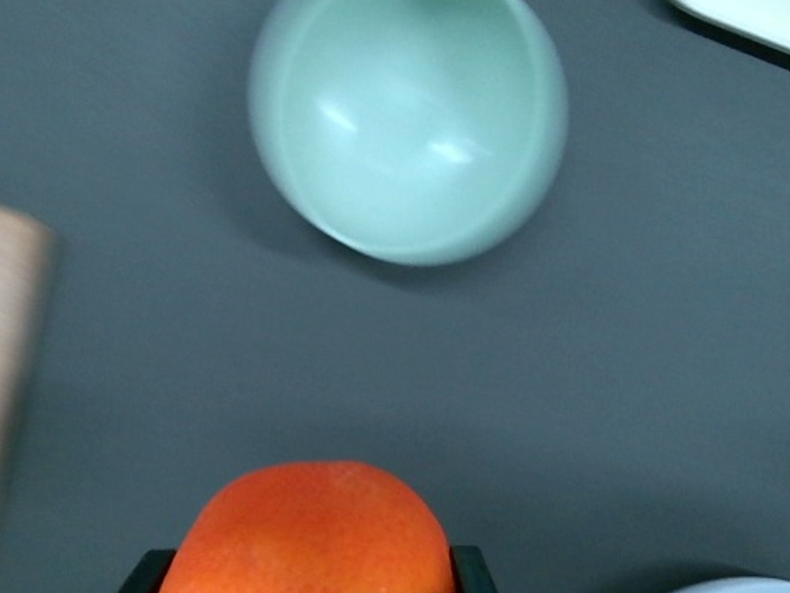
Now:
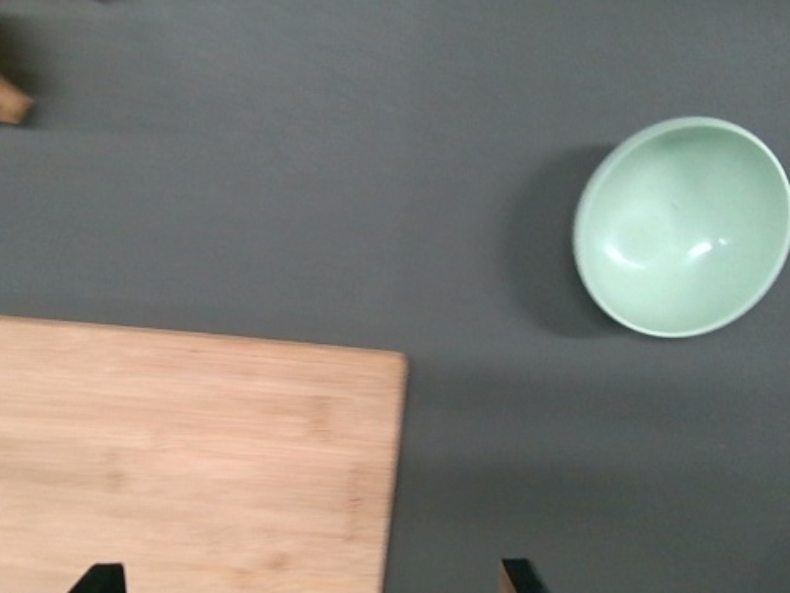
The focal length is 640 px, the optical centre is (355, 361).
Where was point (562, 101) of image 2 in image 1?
out of view
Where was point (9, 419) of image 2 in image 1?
out of view
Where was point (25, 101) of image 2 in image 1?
out of view
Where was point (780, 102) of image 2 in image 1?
[587, 6]
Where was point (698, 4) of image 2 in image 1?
out of view
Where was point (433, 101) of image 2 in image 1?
out of view
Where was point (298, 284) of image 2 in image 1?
out of view
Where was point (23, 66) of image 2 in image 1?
out of view
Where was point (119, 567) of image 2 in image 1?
on the gripper
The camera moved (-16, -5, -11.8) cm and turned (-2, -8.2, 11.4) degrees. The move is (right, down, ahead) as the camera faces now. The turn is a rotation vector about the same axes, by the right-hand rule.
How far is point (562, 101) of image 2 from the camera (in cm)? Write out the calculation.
Same point in image 1: out of view, so can't triangulate
Estimated depth ≈ 43.2 cm
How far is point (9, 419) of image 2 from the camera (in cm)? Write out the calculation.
Same point in image 1: out of view, so can't triangulate
Estimated depth ≈ 48.8 cm
